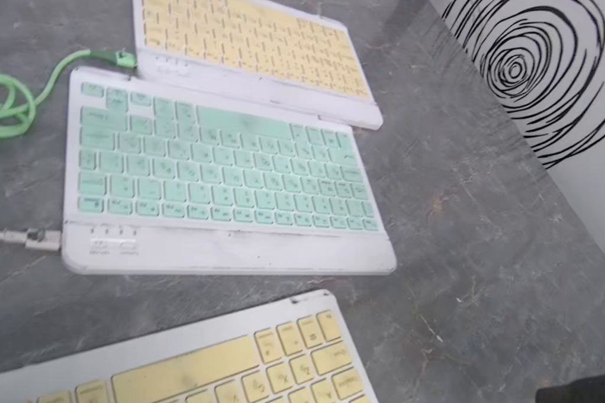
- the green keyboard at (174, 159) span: 23.1 centimetres.
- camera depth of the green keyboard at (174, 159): 28.0 centimetres.
